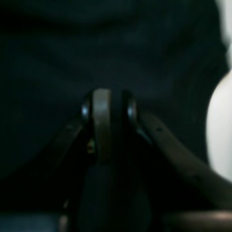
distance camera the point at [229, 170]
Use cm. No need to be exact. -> 17 cm
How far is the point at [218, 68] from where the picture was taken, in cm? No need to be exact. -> 19 cm
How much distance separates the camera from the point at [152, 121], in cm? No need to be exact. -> 9 cm
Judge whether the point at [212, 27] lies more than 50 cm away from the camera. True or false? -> False
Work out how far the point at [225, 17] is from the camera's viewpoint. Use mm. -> 202 mm
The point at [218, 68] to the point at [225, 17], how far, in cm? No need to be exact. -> 7 cm
